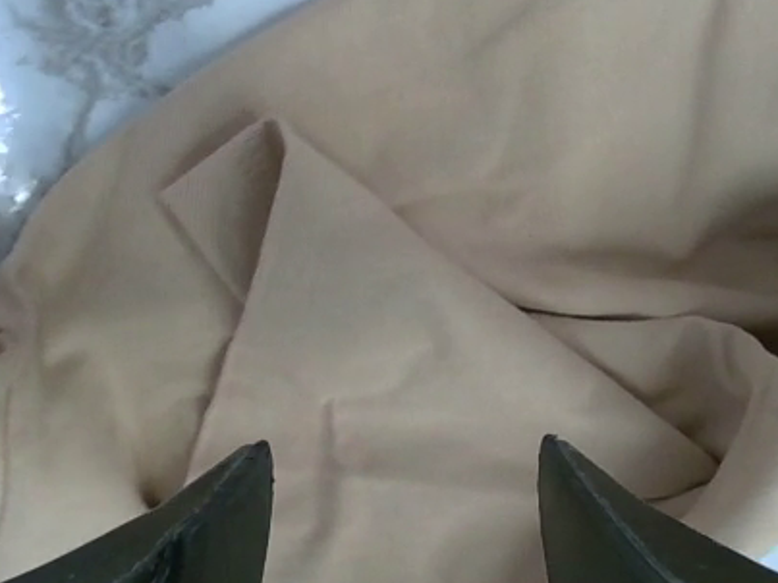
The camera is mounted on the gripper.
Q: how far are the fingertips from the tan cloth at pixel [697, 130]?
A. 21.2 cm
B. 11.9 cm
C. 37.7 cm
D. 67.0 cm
B
